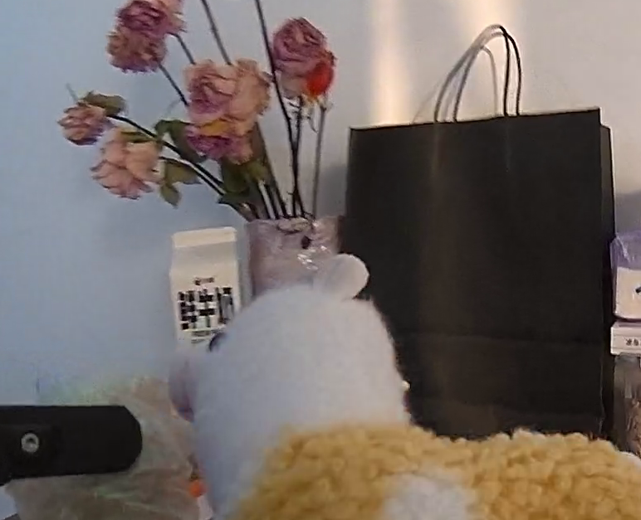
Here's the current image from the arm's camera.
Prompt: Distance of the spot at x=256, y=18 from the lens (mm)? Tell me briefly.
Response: The distance from the camera to the spot at x=256, y=18 is 798 mm.

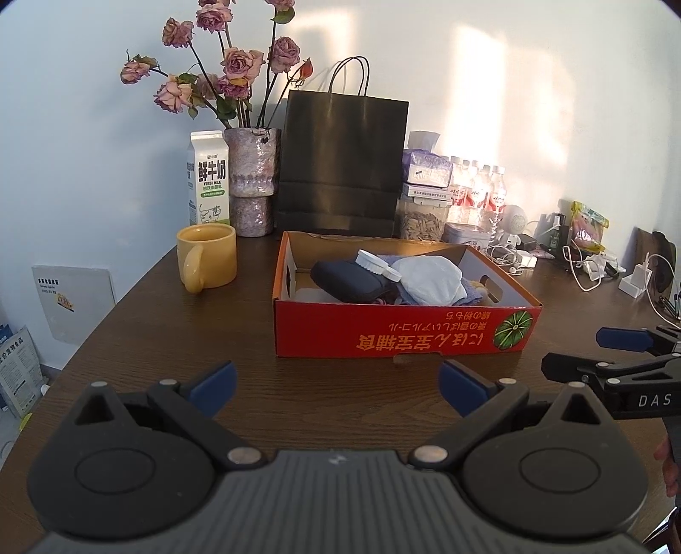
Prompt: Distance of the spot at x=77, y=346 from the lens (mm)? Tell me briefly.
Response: The distance from the camera to the spot at x=77, y=346 is 904 mm.

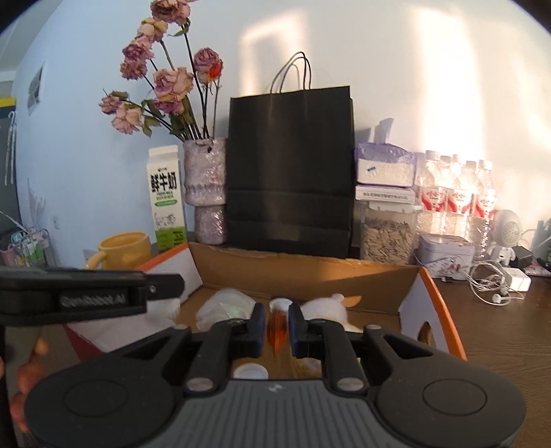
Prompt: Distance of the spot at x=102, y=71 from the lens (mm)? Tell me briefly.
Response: The distance from the camera to the spot at x=102, y=71 is 687 mm.

